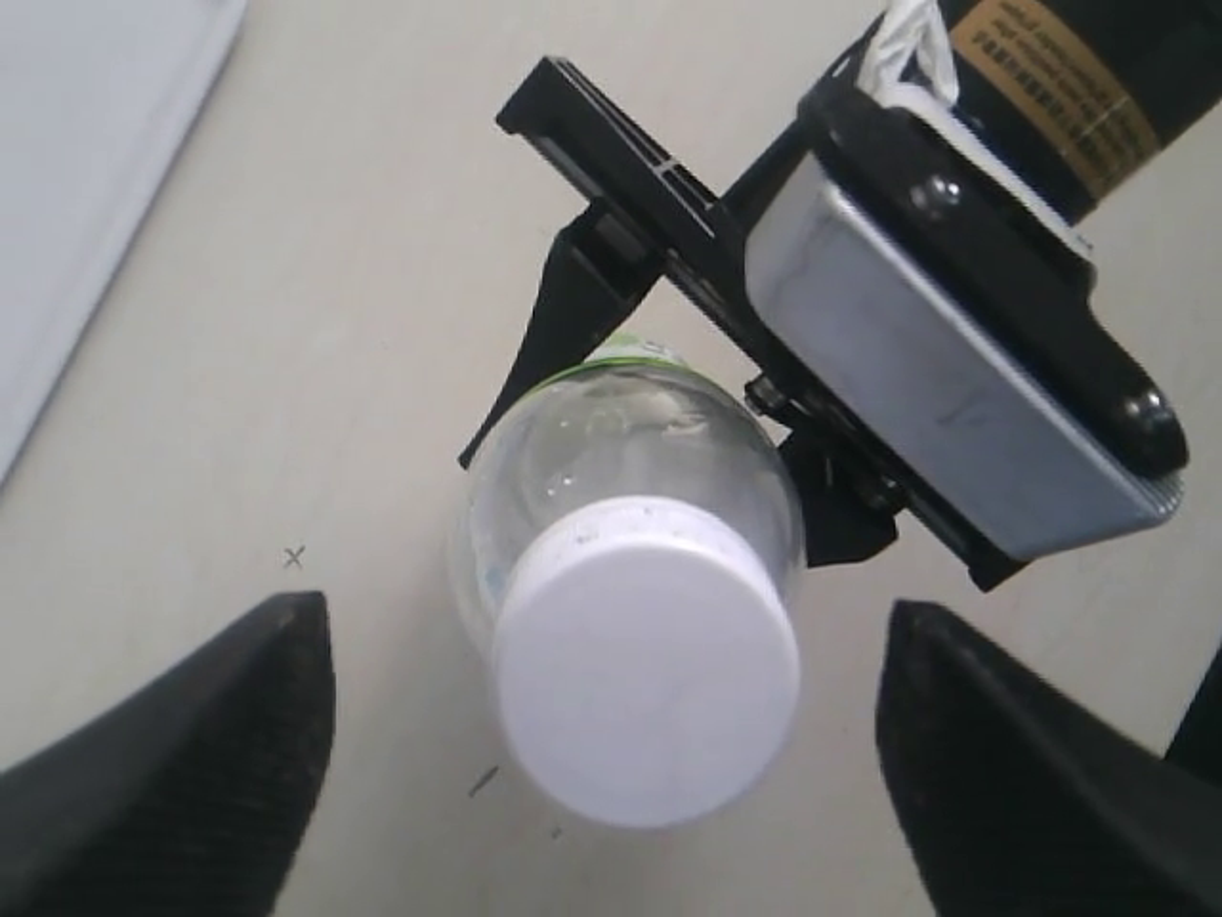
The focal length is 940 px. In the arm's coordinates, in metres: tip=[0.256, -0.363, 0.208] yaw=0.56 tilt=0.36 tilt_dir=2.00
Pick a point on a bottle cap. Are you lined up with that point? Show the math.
Bottle cap: at (648, 660)
Spot straight below the gripper: (620, 667)
Gap right in the image ≈ 0.002 m
Gap up in the image ≈ 0.005 m
Image right, in the arm's axes = (cos(yaw), sin(yaw)) = (cos(0.56), sin(0.56)) = (0.847, 0.531)
Image up, in the arm's axes = (-sin(yaw), cos(yaw)) = (-0.531, 0.847)
Move = gap right × image right + gap up × image up = 0.002 × (0.847, 0.531) + 0.005 × (-0.531, 0.847) = (-0.001, 0.005) m
Goal = tip + move = (0.256, -0.363) + (-0.001, 0.005) = (0.255, -0.358) m
Length of the move = √((-0.001)² + 0.005²) = 0.005 m
Lined up (within 0.02 m)? 0.005 < 0.02, so yes
